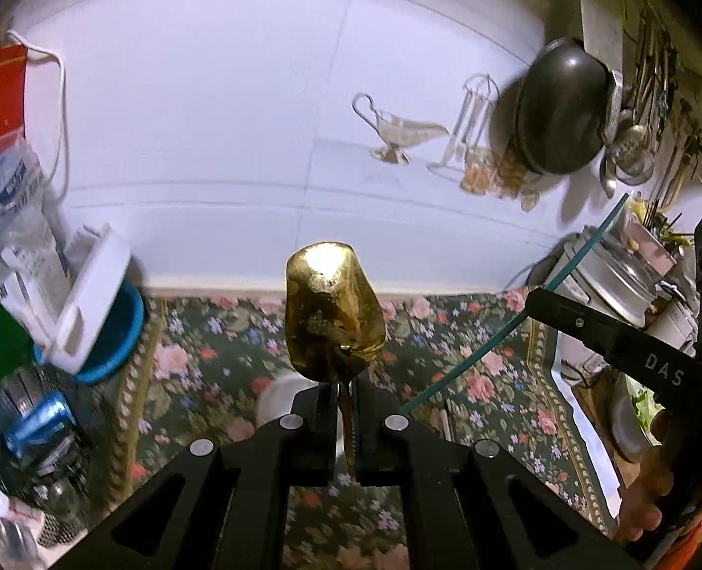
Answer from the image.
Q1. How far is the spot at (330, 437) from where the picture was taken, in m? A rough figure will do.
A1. Depth: 0.08 m.

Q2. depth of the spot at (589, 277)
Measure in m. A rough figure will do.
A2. About 0.40 m from the camera.

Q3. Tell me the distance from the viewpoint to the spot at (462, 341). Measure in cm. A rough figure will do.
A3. 50 cm.

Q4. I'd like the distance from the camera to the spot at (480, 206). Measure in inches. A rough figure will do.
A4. Looks like 17 in.

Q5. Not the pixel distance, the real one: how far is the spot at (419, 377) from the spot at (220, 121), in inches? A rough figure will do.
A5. Roughly 17 in in a straight line.

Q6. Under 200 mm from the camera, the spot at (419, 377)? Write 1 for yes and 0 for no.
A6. 0

